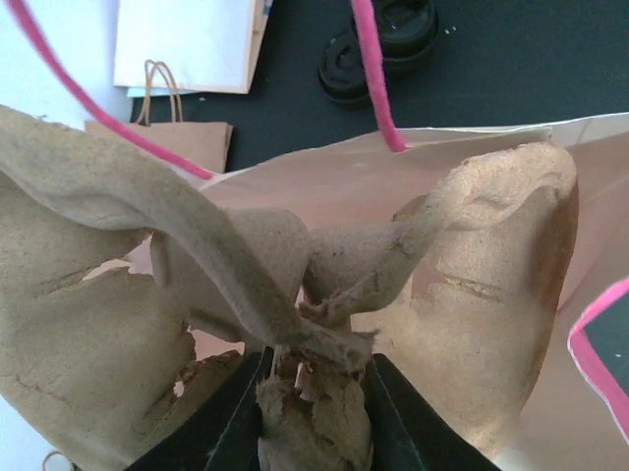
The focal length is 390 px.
Relative to the camera, is the point at column 80, row 308 nearer than the point at column 584, row 312? (yes/no)
yes
What distance separates the point at column 506, row 374 from the camera, in m? Tell me briefly.
It's 0.137 m away.
Which sits further from the lens, the point at column 56, row 382 or the point at column 8, row 155? Tell me briefly.
Probably the point at column 56, row 382.
